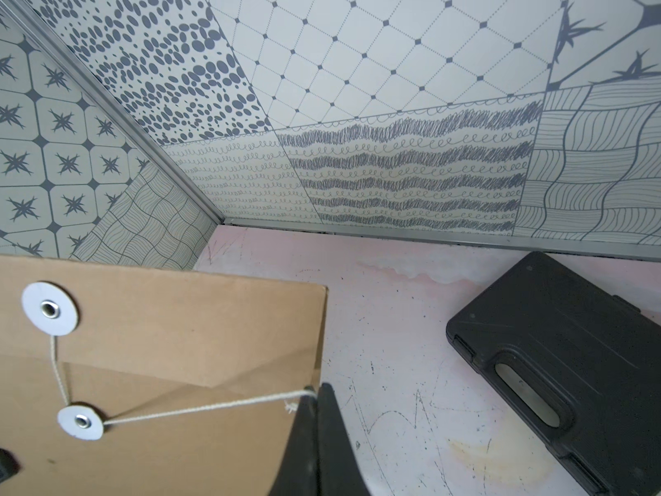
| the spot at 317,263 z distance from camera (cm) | 65.5 |
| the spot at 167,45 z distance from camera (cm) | 45.0 |
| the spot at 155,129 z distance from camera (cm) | 64.3 |
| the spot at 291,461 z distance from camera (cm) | 6.5 |
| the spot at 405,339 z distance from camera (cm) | 50.3 |
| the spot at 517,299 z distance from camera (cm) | 41.9 |
